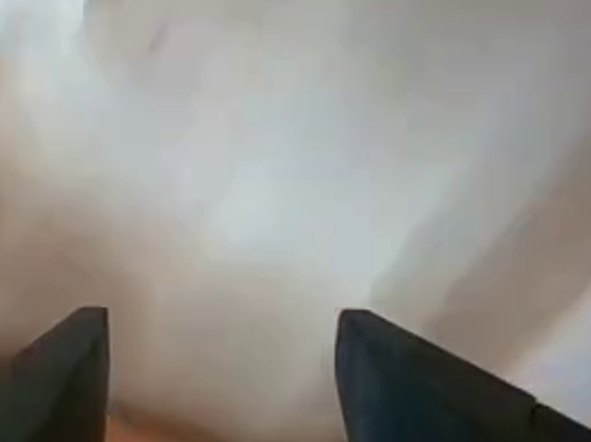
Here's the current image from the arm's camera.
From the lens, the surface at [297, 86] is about 6.1 inches away.
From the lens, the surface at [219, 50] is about 5.9 inches away.
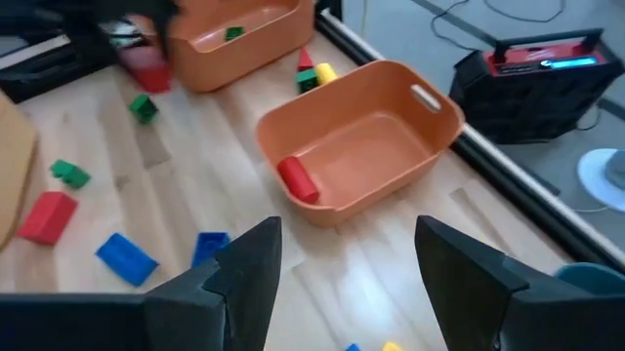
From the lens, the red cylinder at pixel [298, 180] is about 14.6 inches away.
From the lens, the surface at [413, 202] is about 14.6 inches away.
